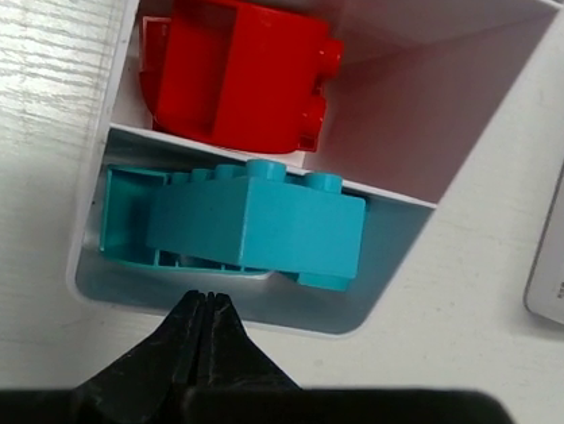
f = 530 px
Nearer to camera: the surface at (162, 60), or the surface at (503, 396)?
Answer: The surface at (162, 60) is in front.
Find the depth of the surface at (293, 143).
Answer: I'd say 13.9cm.
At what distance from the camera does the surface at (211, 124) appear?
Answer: Looks like 12.8cm.
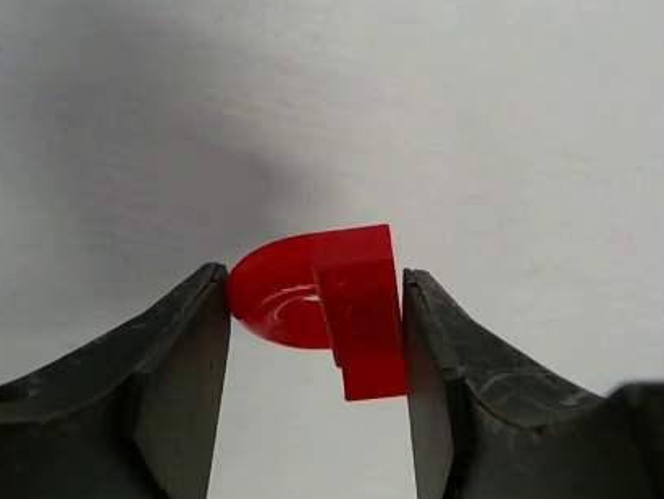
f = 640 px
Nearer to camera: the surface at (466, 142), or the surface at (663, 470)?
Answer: The surface at (663, 470) is in front.
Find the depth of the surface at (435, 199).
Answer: I'd say 21.4cm.
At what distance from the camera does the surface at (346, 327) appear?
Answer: Looks like 14.1cm.
